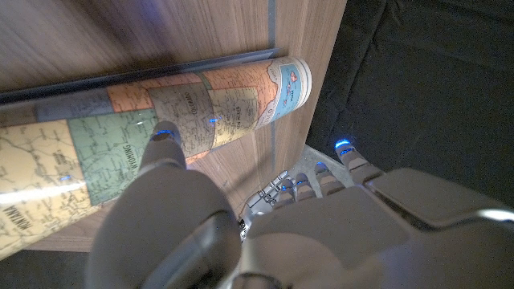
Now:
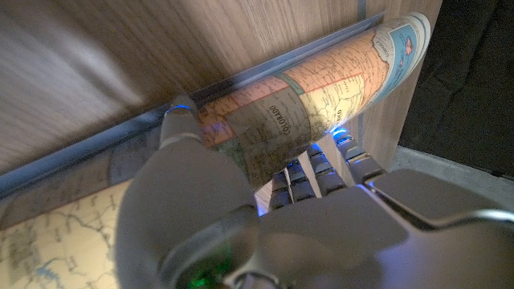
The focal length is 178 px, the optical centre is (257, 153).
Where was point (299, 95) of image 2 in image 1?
[207, 90]
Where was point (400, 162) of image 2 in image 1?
[306, 158]
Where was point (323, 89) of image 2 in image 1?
[226, 90]
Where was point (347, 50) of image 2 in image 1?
[249, 69]
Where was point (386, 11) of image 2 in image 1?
[291, 46]
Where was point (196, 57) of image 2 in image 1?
[129, 43]
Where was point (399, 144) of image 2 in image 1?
[306, 142]
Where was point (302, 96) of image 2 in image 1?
[210, 91]
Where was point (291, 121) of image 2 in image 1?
[198, 106]
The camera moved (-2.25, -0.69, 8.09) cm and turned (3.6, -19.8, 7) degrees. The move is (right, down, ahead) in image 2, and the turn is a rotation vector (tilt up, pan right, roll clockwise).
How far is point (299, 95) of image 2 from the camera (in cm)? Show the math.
Same point in image 1: (207, 90)
Lens distortion: small, but non-square pixels can throw off triangulation
Depth ≈ 13.9 cm
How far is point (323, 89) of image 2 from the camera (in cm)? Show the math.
Same point in image 1: (226, 90)
Lens distortion: small, but non-square pixels can throw off triangulation
Depth ≈ 14.7 cm
